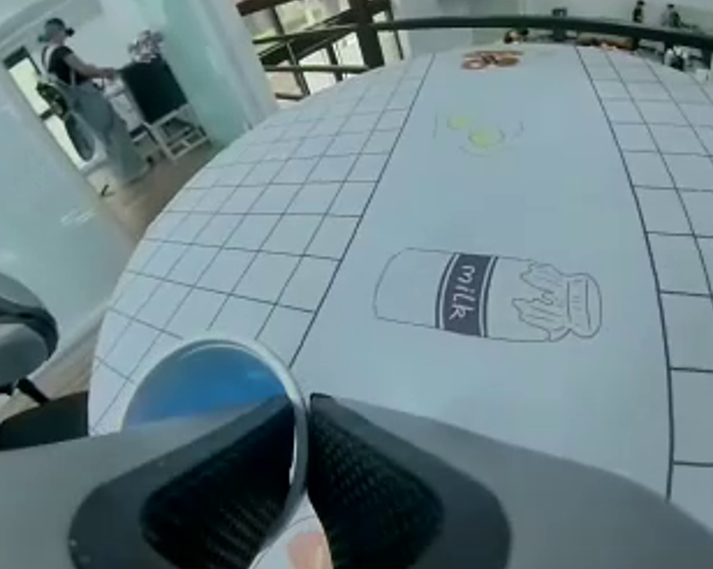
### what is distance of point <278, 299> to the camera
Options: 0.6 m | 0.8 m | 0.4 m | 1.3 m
0.4 m

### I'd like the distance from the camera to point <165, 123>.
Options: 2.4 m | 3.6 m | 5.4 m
2.4 m

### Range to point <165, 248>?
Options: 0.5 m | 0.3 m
0.5 m

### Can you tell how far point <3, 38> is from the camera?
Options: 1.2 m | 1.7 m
1.7 m

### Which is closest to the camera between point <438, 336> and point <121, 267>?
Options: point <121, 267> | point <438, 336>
point <438, 336>

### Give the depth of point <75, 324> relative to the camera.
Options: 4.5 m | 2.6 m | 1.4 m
1.4 m

